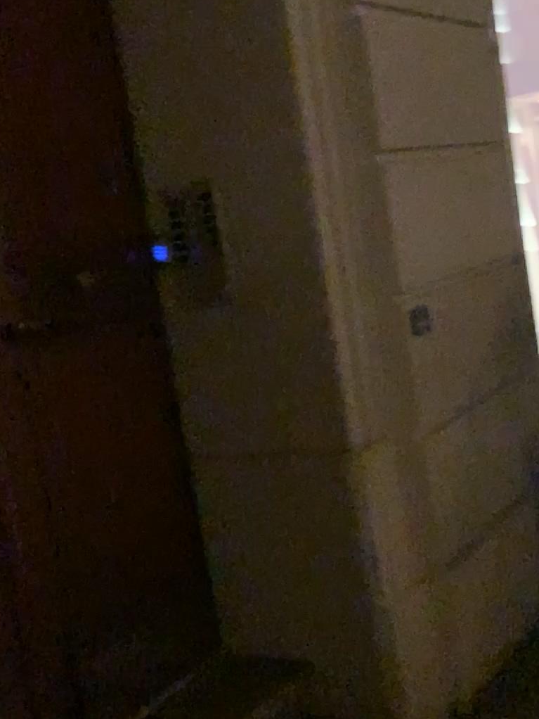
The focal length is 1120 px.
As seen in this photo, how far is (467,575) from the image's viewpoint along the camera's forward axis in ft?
10.4

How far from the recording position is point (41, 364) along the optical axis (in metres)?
2.62

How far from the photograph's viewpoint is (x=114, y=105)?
2953mm

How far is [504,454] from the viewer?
137 inches

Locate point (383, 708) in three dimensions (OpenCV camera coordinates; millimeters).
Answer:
(294, 901, 2929)

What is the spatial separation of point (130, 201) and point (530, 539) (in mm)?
1697

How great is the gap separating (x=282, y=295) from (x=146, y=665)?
1.00m

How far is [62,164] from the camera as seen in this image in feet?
9.02

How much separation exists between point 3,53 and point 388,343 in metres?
1.20

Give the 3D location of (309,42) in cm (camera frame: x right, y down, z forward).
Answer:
(10, -78, 278)

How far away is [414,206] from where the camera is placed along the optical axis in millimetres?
3090

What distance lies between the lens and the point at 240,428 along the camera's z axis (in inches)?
119

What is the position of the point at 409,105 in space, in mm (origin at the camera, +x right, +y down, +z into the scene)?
(385, -695, 3095)

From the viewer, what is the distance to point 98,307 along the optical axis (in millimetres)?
2823

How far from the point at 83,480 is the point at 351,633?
32.2 inches

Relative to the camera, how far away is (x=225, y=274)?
9.78ft
